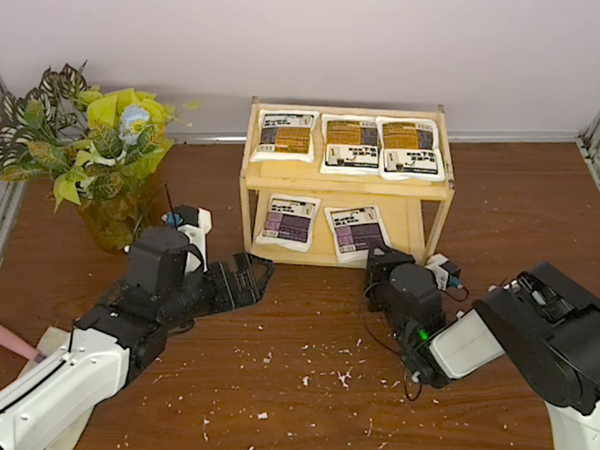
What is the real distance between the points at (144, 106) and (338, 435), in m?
0.566
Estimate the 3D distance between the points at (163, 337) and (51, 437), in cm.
17.0
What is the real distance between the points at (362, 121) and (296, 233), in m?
0.230
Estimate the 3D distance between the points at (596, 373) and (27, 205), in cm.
98.9
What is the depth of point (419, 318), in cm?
80.5
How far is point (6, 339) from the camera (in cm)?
94.2
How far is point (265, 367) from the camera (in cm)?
93.3
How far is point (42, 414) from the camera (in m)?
0.499
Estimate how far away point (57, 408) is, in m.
0.519
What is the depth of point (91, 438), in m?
0.865
